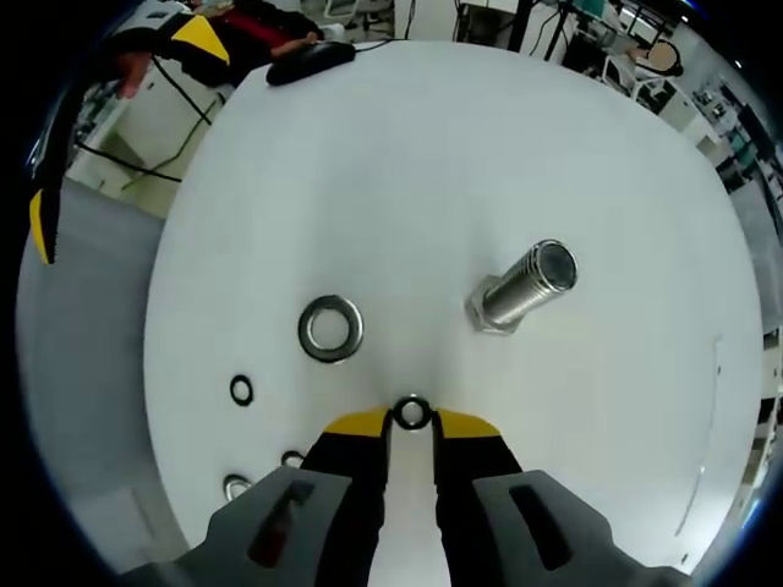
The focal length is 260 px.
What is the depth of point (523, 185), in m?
0.155
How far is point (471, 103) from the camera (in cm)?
18.0
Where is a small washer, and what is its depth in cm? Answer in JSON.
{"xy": [327, 302], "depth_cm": 13.5}
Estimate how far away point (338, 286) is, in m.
0.138
